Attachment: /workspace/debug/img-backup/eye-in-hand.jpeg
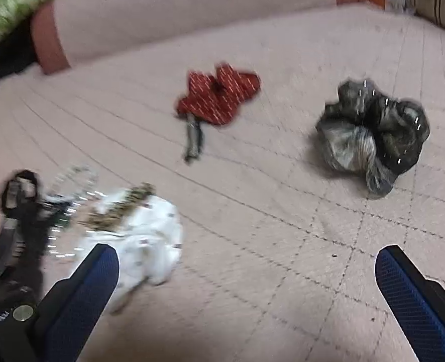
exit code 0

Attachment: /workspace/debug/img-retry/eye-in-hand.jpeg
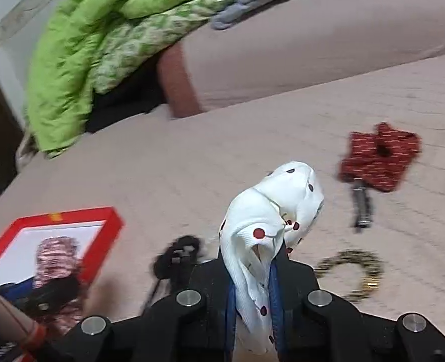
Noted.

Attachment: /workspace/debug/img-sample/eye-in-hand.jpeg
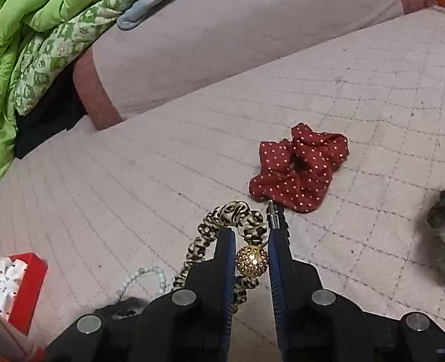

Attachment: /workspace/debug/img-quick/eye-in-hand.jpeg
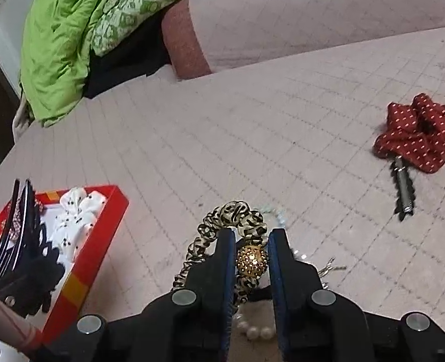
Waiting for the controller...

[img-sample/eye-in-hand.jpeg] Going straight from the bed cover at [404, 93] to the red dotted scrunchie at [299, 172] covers 18.0cm.
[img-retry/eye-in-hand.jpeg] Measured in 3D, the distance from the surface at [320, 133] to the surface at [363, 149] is 12.2cm.
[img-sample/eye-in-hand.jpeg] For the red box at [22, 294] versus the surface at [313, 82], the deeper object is the surface at [313, 82].
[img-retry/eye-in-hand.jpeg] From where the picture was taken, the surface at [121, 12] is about 70.1cm away.
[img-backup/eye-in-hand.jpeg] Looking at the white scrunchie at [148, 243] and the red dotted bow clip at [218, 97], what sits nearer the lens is the white scrunchie.
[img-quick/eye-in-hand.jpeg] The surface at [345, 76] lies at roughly 40.2cm from the camera.
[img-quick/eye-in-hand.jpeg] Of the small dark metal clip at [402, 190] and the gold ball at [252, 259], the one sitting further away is the small dark metal clip.
